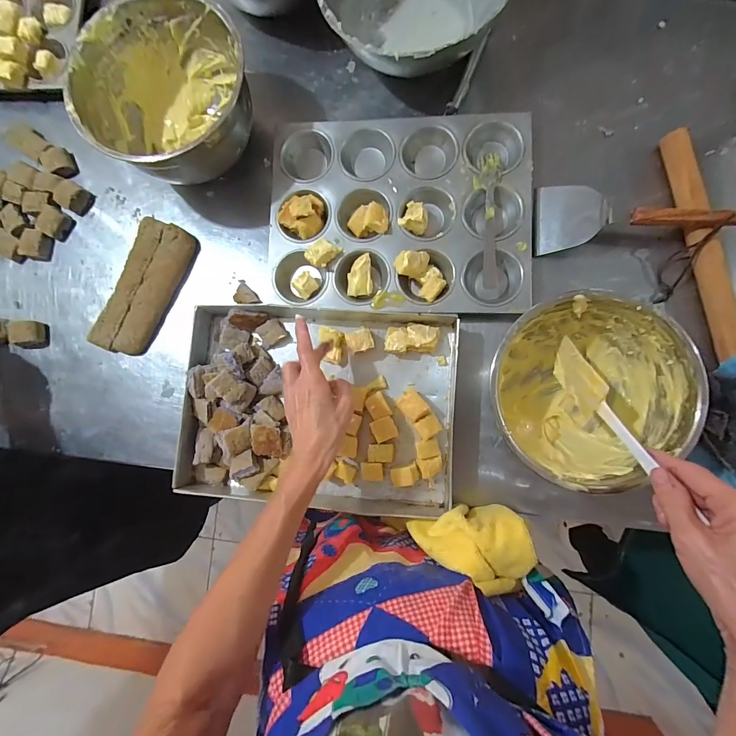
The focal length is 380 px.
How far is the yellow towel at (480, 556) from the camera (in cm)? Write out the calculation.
Opposite edges: (408, 521), (513, 591)
Real span ≈ 13.4 cm
Span in pixels = √((513 − 408)² + (591 − 521)²) = 126 px
Distance = focal length × real span / span in pixels = 380 × 13.4 / 126 = 40.4 cm
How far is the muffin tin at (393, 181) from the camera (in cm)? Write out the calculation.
Opposite edges: (270, 213), (532, 213)
Real span ≈ 33.7 cm
Span in pixels = 532 − 270 = 262 px
Distance = focal length × real span / span in pixels = 380 × 33.7 / 262 = 48.9 cm
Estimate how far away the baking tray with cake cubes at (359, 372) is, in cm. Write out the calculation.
Opposite edges: (180, 413), (455, 413)
Real span ≈ 34.7 cm
Span in pixels = 455 − 180 = 275 px
Distance = focal length × real span / span in pixels = 380 × 34.7 / 275 = 47.9 cm
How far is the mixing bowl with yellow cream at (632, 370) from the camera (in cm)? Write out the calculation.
Opposite edges: (491, 391), (708, 391)
Real span ≈ 23.6 cm
Span in pixels = 708 − 491 = 217 px
Distance = focal length × real span / span in pixels = 380 × 23.6 / 217 = 41.3 cm
